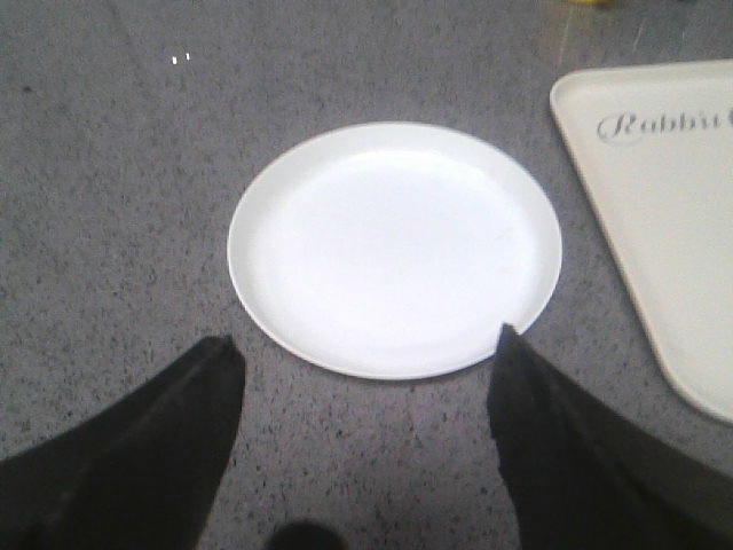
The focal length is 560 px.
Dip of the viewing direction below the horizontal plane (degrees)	54°
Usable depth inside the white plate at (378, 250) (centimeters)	1.7 cm
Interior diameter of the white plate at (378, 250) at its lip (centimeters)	17.2 cm
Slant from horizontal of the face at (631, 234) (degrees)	2°
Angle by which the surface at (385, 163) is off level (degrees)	19°
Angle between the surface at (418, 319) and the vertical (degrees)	88°
